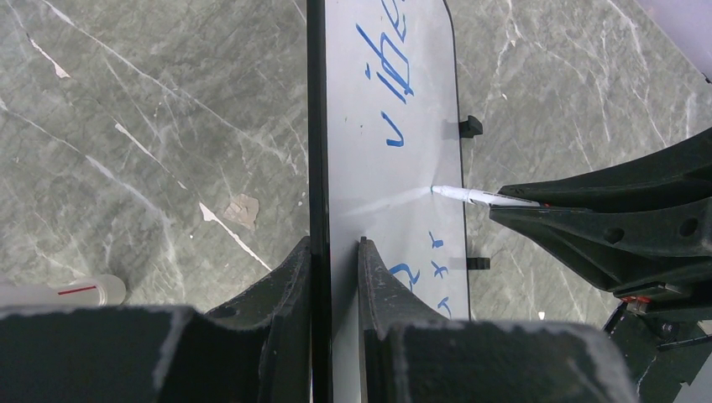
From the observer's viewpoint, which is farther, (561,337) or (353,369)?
(353,369)

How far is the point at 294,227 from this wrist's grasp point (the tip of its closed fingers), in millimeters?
232

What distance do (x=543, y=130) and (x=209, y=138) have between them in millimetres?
392

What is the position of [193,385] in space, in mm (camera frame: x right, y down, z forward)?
(-17, 19, 38)

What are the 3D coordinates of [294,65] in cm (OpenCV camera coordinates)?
(-6.6, -15.1, 39.4)

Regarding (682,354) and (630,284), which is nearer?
(630,284)

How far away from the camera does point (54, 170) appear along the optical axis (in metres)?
0.336

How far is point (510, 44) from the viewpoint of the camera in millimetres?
453

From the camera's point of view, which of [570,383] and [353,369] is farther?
[353,369]

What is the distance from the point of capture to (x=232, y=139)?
371 mm

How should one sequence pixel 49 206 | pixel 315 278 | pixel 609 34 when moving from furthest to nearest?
pixel 609 34
pixel 49 206
pixel 315 278

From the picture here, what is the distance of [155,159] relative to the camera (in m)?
0.355

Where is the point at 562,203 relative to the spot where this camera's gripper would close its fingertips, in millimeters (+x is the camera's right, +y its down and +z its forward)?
(125, -18, 57)

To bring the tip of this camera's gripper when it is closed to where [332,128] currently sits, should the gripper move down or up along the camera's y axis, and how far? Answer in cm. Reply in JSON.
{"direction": "up", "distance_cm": 4.6}

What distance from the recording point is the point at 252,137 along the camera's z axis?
0.376 metres

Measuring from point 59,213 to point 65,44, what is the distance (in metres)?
0.166

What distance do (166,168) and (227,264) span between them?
0.112 metres

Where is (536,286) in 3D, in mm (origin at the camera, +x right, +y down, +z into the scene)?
(213, 97, 422)

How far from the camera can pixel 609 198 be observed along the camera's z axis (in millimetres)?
183

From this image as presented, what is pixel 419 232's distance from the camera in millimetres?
232

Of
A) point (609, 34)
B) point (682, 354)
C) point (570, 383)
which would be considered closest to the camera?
point (570, 383)

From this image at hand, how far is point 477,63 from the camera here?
0.440 meters

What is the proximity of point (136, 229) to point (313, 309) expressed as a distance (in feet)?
0.997

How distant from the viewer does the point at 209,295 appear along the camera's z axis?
0.350m

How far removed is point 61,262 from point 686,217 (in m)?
0.443

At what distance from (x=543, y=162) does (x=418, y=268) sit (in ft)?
0.996

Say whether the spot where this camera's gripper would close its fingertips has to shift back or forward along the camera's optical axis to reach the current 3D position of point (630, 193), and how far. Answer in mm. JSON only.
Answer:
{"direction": "forward", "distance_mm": 24}
